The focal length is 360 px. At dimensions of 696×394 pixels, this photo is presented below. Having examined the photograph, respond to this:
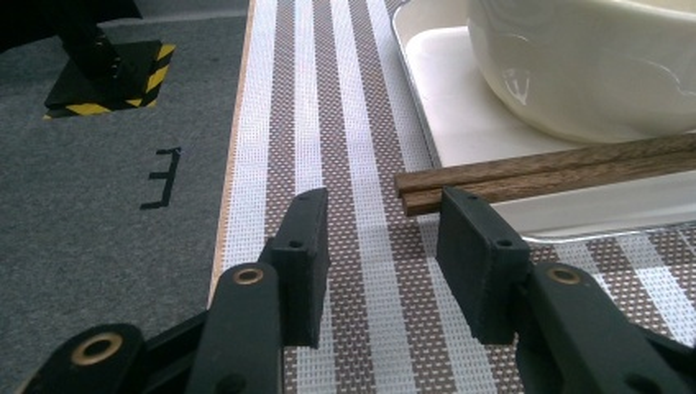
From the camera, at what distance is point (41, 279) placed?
77.7 centimetres

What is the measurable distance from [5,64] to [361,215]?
171.0cm

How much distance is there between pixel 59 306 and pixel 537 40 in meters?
0.96

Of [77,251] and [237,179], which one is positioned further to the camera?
[77,251]

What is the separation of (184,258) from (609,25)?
846 mm

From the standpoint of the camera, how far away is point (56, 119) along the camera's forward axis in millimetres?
1076

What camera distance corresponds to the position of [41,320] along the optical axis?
72.6 centimetres

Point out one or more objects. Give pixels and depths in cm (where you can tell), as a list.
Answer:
- bowl (593,68): 10.2 cm
- chopsticks (560,169)

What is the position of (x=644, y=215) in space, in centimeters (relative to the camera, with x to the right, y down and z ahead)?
(10.6, 0.7, 12.7)

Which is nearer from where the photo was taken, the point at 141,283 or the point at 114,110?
the point at 141,283

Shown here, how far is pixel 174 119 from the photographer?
1.05m

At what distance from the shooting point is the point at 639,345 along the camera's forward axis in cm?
5.1

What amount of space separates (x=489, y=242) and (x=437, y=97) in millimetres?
110

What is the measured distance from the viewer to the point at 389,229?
0.13 metres

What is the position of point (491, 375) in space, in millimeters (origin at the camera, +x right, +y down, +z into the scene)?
(41, 52, 102)

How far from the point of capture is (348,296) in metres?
0.12

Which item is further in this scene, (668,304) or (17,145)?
(17,145)

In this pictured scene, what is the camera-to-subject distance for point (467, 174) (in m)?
0.10
